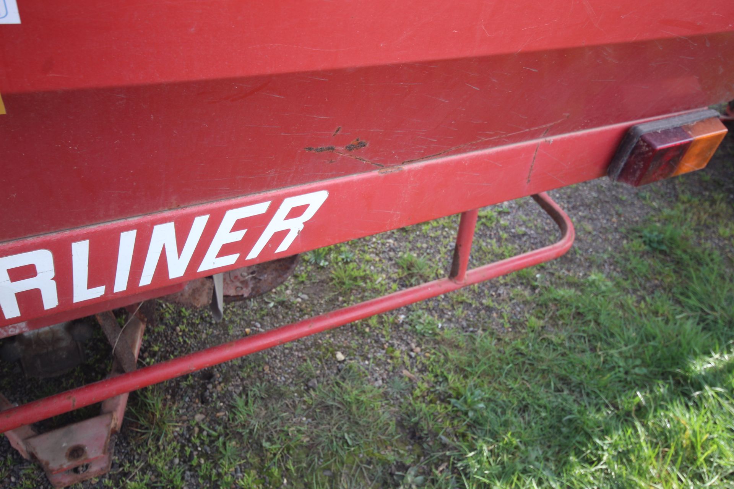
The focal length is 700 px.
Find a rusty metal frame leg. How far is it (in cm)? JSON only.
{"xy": [463, 245], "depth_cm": 120.3}
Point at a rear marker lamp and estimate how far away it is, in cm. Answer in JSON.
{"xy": [667, 148], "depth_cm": 113.3}
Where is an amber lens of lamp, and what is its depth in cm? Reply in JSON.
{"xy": [701, 144], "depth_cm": 117.8}
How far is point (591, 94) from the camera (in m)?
1.04
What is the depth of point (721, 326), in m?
1.62
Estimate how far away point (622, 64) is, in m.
1.02
